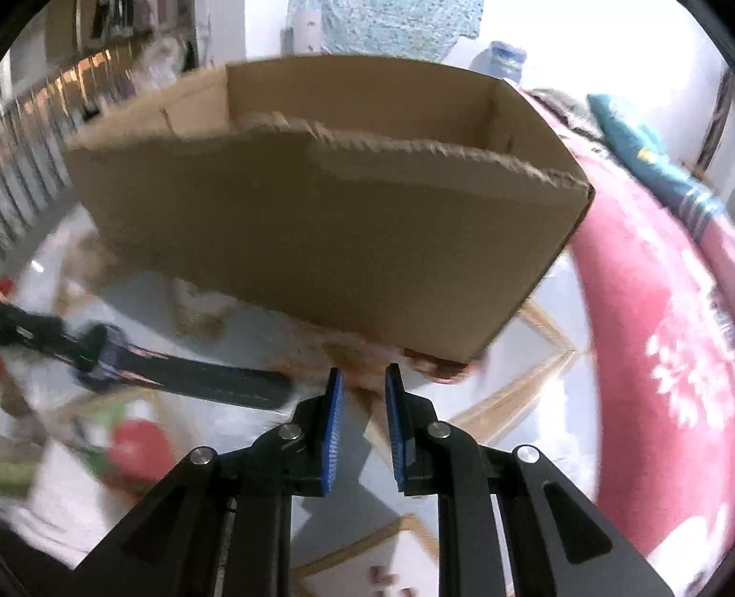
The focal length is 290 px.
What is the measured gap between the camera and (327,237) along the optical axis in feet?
0.349

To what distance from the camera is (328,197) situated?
0.298 ft

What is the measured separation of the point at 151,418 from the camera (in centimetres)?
11.6

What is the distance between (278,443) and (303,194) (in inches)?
3.10

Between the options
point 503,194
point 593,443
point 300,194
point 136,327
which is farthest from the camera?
point 136,327

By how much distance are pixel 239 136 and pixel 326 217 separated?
0.042 meters

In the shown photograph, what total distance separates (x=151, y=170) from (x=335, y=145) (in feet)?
0.304

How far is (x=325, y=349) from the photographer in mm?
153

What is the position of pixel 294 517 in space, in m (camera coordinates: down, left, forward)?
(0.097, 0.032, 0.100)

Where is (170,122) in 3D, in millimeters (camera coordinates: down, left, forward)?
(-171, 187, 195)

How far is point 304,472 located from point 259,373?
0.082 metres

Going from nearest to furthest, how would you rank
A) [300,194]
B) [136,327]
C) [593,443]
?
[300,194], [593,443], [136,327]

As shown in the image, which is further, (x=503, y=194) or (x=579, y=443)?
(x=579, y=443)

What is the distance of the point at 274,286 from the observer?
145 mm

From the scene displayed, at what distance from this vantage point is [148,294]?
0.536ft

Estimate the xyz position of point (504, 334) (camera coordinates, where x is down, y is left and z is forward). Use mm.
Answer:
(22, -83, 163)

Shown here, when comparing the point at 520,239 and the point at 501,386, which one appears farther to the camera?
the point at 501,386

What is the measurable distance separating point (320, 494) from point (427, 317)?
0.086 meters

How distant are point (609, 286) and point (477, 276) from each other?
184 mm

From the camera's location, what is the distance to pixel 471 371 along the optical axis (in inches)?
5.94

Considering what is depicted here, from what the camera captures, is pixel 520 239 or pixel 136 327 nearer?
pixel 520 239

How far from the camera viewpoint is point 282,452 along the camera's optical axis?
7.1cm

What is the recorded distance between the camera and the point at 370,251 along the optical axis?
10.6 centimetres
